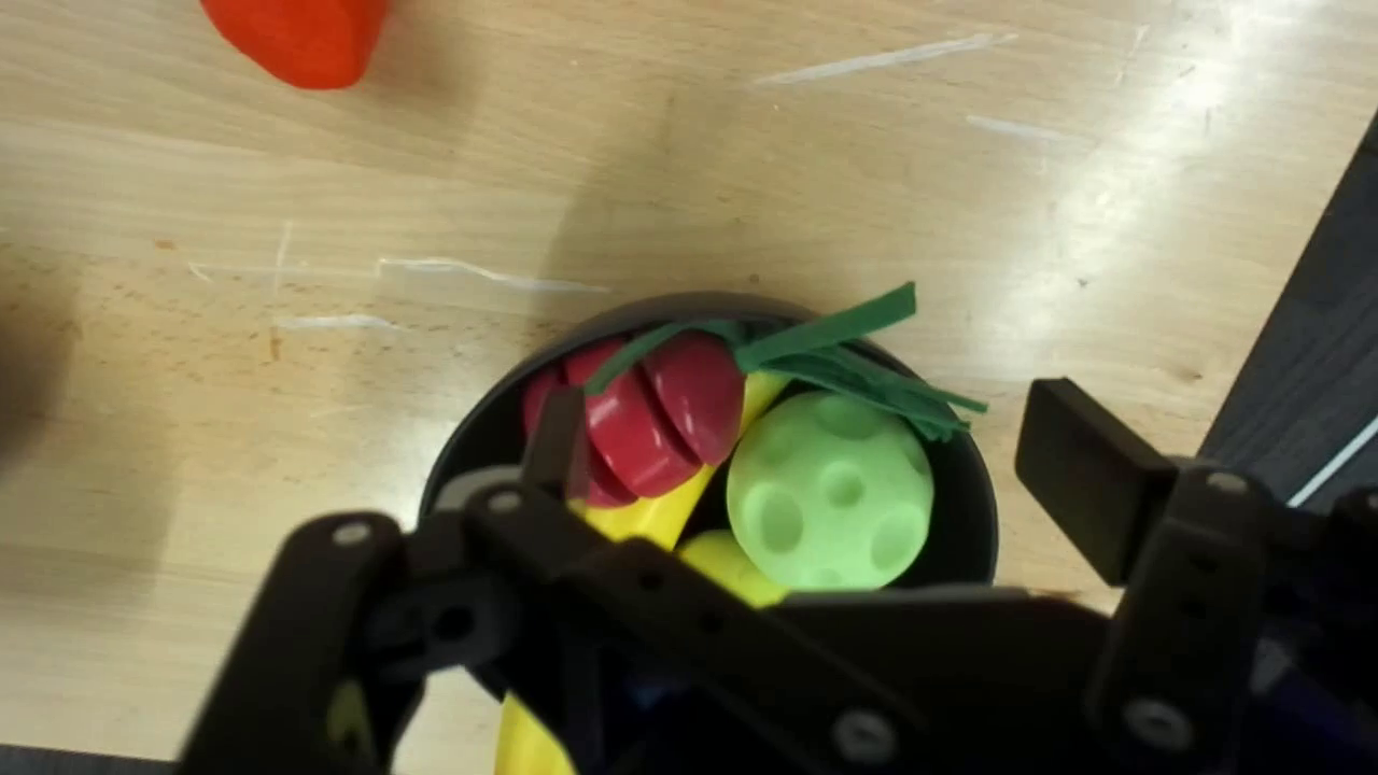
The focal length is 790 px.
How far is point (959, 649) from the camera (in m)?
0.085
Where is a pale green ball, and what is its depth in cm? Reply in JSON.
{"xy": [835, 489], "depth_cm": 21.7}
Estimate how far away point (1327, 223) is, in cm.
116.0
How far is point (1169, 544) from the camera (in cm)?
9.1
